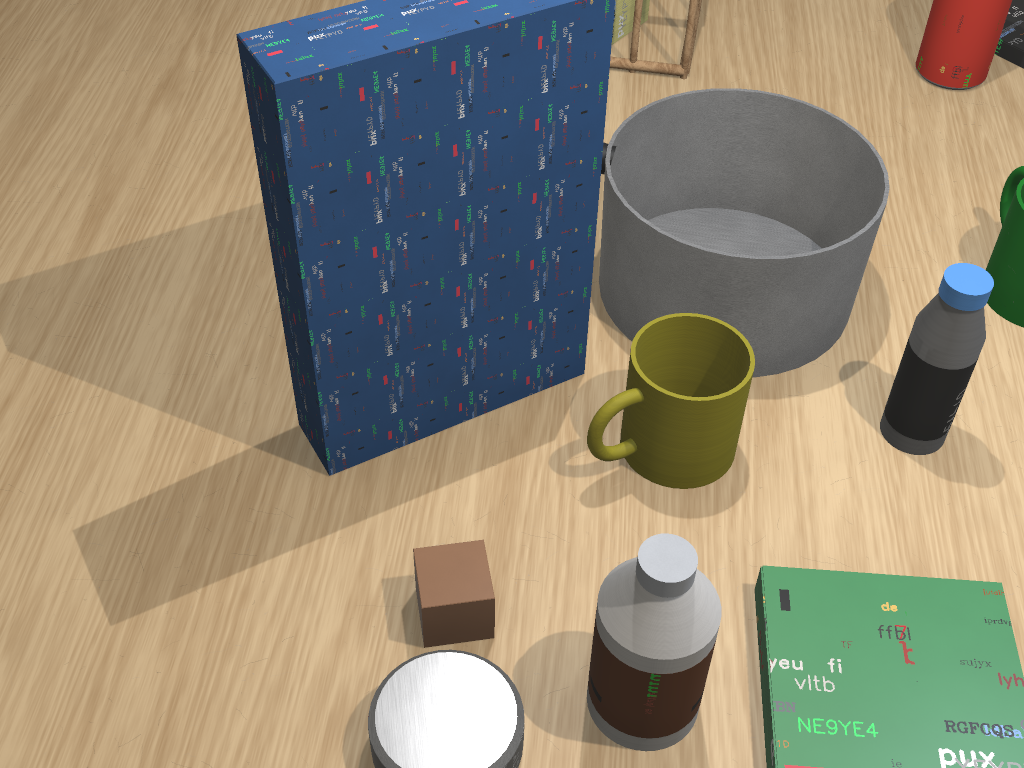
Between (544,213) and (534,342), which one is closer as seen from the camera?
(544,213)

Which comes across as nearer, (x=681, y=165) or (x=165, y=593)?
(x=165, y=593)

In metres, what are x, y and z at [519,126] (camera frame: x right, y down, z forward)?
(0.004, -0.147, 0.717)

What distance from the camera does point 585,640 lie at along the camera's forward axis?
752 millimetres

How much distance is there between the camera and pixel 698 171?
100.8 centimetres

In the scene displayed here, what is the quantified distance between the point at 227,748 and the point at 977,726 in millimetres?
415

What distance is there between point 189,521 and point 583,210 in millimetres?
322

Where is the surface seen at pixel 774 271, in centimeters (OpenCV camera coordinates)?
(17.4, -7.4, 83.0)

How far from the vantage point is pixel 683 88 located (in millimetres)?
1164

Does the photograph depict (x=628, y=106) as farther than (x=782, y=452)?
Yes

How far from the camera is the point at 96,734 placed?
2.313ft

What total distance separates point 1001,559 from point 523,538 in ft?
1.000

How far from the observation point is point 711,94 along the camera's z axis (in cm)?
95.8

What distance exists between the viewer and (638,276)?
2.894 ft

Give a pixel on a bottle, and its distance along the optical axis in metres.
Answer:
[652,645], 0.632 metres

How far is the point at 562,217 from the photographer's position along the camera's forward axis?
785 mm

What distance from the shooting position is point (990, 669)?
2.341ft

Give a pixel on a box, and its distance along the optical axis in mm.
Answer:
(428, 206), 722 mm

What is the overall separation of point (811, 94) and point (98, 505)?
0.733 meters
